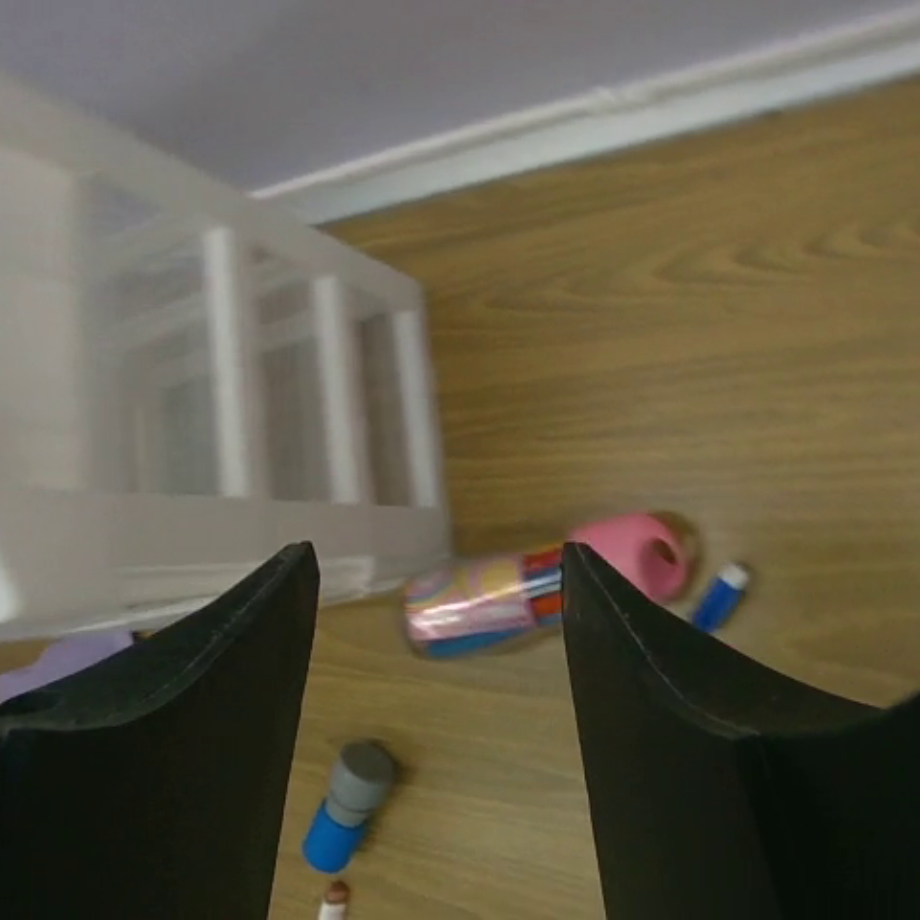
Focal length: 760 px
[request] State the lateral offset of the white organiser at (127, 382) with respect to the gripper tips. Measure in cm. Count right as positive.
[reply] -11.1
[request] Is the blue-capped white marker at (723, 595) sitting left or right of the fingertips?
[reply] right
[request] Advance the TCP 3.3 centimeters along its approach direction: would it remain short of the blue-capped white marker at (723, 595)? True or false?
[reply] True
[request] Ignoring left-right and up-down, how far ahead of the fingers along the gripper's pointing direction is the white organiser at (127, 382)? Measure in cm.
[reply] 10.9
